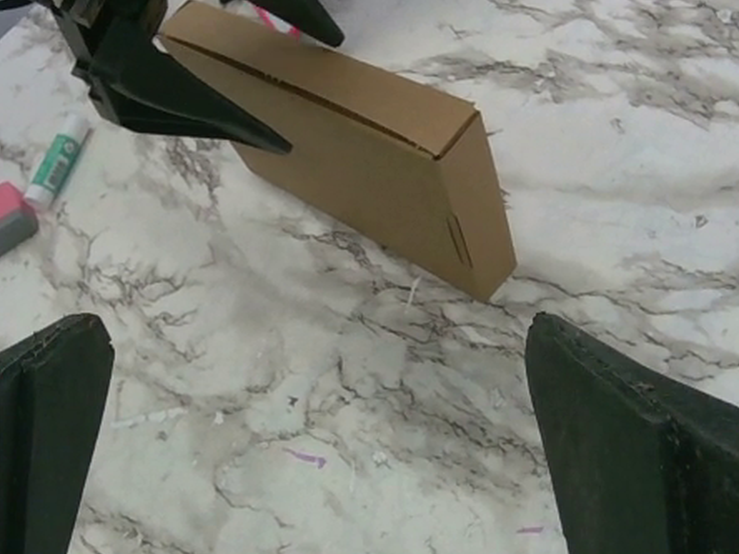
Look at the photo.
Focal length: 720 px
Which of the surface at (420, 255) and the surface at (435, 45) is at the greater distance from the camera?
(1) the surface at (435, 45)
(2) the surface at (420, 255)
1
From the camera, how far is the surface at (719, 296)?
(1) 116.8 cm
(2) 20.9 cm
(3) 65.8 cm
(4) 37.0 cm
4
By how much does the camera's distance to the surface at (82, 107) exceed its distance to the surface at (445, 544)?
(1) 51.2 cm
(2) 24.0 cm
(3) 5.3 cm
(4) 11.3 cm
2
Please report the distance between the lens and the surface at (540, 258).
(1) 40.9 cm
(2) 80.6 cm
1
